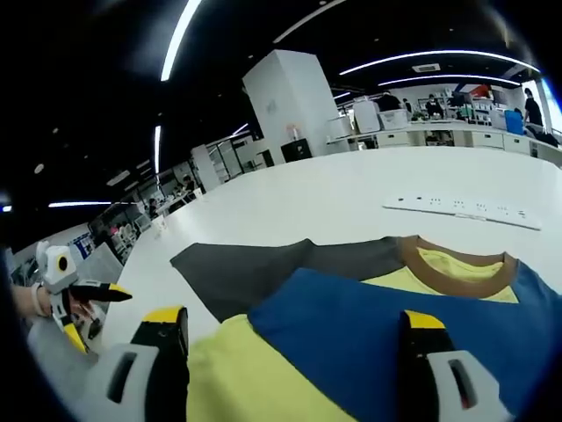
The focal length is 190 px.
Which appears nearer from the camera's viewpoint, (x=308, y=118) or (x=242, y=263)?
(x=242, y=263)

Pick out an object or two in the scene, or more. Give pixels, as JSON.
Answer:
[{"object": "brown collar", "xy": [452, 264]}, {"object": "white power strip", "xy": [457, 207]}]

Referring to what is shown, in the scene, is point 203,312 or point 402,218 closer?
point 203,312

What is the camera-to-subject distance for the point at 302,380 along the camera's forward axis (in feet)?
0.307

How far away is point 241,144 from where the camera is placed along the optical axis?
5.525 metres

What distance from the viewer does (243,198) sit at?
0.689m

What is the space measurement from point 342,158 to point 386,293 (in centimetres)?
76.5

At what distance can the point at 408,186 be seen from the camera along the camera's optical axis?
12.35 inches

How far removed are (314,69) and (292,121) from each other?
3.814 feet

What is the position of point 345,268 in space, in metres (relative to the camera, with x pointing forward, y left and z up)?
(0.185, -0.057, -0.045)

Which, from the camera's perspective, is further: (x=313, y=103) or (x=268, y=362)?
(x=313, y=103)

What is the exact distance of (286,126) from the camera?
251.7 cm

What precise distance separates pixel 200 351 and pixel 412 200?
0.360 metres

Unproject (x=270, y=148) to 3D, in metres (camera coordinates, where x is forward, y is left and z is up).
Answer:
(2.961, 0.345, 1.322)

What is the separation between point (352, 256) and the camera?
0.198 m

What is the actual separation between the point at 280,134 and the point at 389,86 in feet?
15.975

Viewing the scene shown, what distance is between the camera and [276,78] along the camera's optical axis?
2128mm

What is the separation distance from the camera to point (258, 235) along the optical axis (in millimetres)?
342
